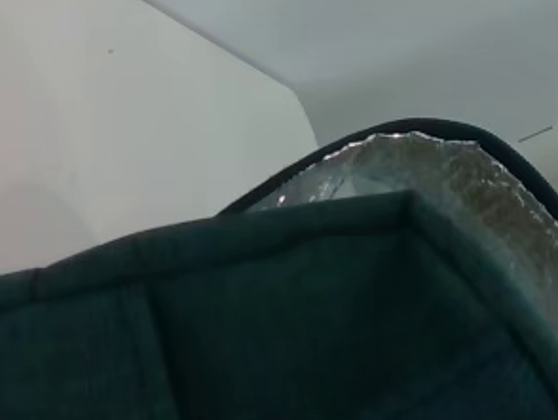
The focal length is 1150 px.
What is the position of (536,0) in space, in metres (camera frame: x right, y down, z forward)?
(0.183, -0.149, 0.805)

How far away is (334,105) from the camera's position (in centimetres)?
90.5

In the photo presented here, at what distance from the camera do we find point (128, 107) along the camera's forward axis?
55.4cm

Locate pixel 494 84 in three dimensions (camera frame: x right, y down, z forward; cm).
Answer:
(18.3, -10.7, 97.2)

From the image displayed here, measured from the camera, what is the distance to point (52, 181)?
45.4 cm

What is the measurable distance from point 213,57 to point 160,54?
8.8 cm

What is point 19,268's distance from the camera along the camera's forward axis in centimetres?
40.4

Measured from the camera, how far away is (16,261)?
404 mm

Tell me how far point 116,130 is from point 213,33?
0.18m

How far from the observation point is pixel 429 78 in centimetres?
90.6

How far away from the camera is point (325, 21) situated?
73.0cm

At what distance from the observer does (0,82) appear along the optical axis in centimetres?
44.6

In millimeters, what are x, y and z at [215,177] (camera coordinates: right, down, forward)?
(-34, -18, 629)

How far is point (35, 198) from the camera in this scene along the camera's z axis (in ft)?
1.43

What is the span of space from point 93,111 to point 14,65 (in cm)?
5.9
